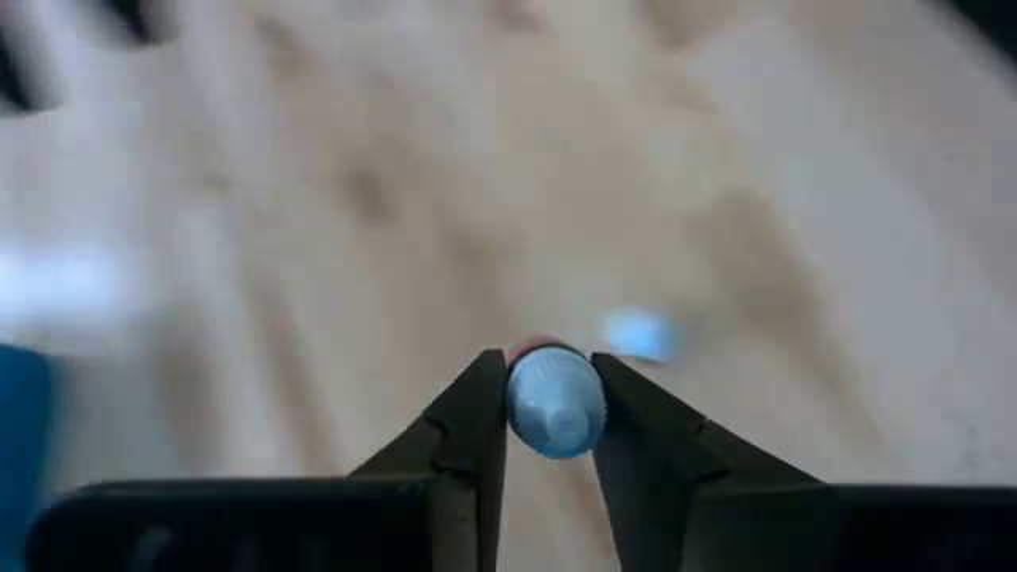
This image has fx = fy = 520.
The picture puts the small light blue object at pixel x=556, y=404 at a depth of 3.3 inches.
